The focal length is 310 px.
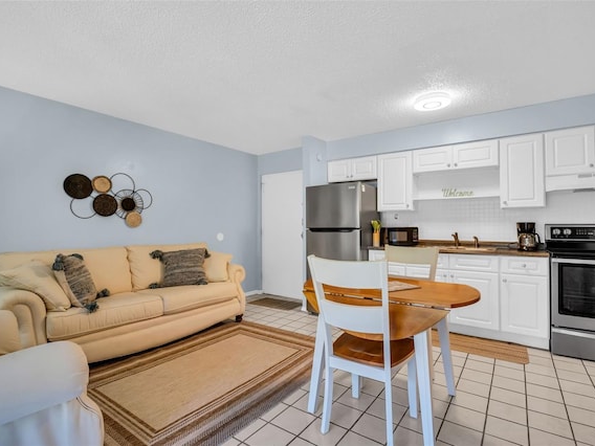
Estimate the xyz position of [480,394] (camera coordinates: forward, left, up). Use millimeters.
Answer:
(2144, -1265, -1185)

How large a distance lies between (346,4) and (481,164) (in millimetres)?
2490

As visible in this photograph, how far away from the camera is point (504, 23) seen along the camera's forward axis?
191 cm

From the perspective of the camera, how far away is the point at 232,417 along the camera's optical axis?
1927mm

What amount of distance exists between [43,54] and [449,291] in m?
3.23

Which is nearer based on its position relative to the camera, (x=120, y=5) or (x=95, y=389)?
(x=120, y=5)

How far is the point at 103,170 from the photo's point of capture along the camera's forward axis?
136 inches

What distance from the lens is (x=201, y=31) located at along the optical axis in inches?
78.5

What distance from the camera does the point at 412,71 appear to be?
8.19 feet

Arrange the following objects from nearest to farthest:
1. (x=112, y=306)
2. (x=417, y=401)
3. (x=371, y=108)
(x=417, y=401)
(x=112, y=306)
(x=371, y=108)

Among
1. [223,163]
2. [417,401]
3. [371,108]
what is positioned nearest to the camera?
[417,401]

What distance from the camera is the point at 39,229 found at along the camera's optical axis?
9.85ft

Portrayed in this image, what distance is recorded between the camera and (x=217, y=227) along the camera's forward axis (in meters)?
4.73

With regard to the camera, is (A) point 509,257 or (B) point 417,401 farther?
(A) point 509,257

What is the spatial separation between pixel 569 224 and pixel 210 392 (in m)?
3.68

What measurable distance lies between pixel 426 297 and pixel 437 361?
1.37 m

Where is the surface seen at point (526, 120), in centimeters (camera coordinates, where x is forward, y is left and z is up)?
(318, -235, 105)

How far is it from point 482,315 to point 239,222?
3.56 m

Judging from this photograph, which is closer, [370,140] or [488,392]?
[488,392]

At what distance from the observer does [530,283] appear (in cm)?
294

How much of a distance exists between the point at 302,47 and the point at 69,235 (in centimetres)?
293

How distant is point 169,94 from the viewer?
9.64 ft

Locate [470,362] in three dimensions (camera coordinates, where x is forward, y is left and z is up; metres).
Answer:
(2.65, -1.48, -1.20)
